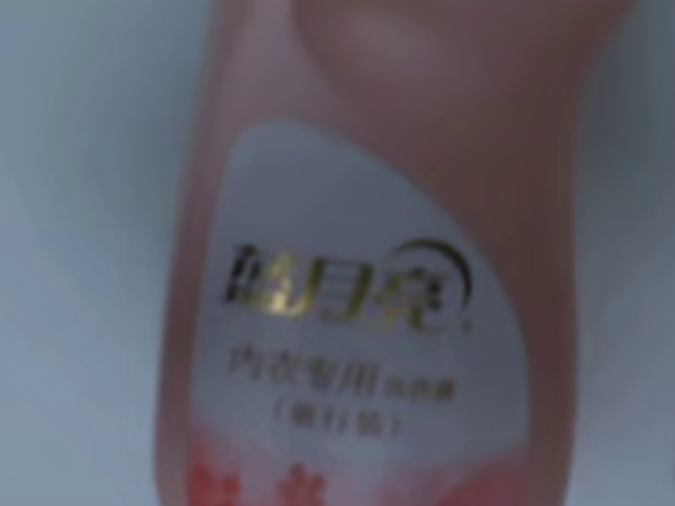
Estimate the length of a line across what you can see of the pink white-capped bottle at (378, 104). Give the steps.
Physical size ≈ 4.8 cm
Edges: (204, 88), (576, 123)
Apparent size = √((576 - 204)² + (123 - 88)²) = 374 px
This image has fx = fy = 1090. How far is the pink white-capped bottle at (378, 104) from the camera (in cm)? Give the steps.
Depth = focal length × physical size / apparent size = 1090 × 4.8 / 374 = 14.0 cm
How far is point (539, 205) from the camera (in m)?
0.137
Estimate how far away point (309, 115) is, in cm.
13.0
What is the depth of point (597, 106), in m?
0.157
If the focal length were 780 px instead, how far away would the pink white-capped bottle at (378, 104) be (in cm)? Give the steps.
Depth = focal length × physical size / apparent size = 780 × 4.8 / 374 = 10.0 cm
